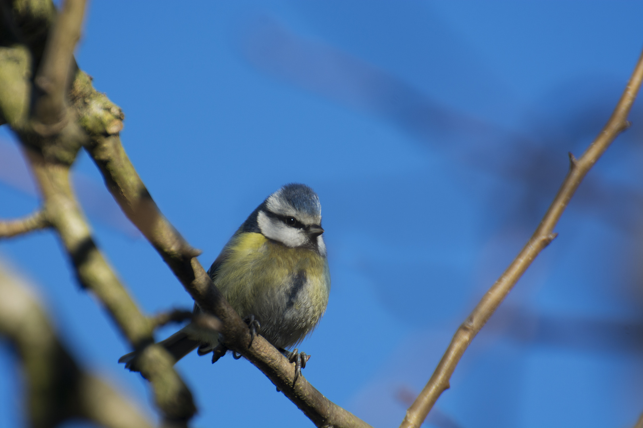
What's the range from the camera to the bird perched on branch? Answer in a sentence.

The depth is 30.7 centimetres.

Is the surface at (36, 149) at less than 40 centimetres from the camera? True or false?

true

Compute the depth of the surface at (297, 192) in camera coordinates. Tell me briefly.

Roughly 34.5 centimetres from the viewpoint.

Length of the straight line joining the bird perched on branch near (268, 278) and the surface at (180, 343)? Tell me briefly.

About 5.8 centimetres apart.

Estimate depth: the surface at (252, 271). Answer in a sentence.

It's about 30.7 centimetres away.

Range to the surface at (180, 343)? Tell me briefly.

Maybe 33.9 centimetres.

